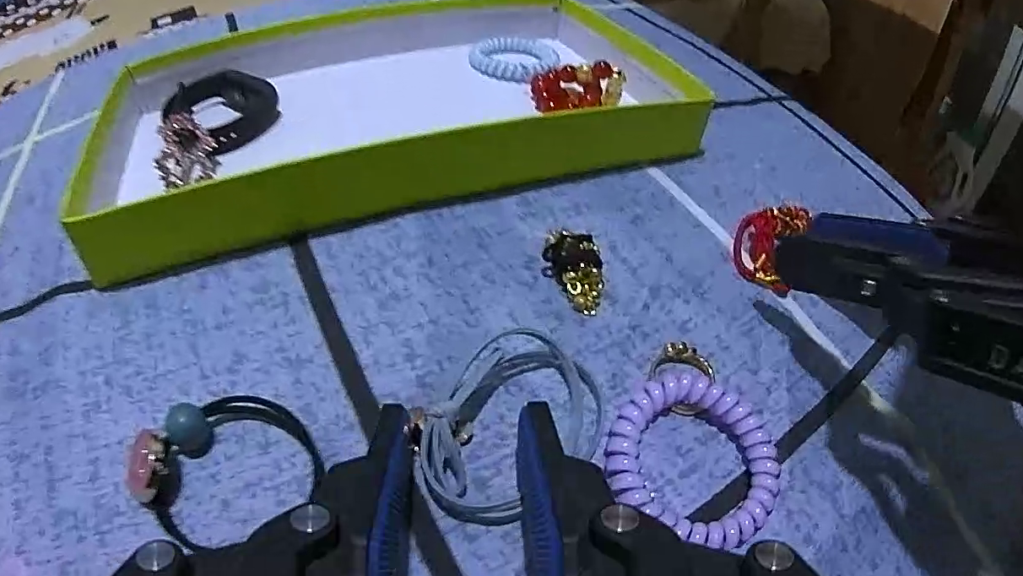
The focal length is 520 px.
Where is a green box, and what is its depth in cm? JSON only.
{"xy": [386, 203], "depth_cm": 18.7}
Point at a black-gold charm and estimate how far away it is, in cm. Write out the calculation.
Location: (576, 270)
Edges: (554, 280), (603, 262)
Span in pixels = sqrt((603 - 554)^2 + (280 - 262)^2) = 52 px
True span ≈ 1.8 cm
Depth = focal length * true span / span in pixels = 520 * 1.8 / 52 = 18.0 cm
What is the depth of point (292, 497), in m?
0.119
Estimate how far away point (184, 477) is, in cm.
12.0
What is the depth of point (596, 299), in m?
0.167
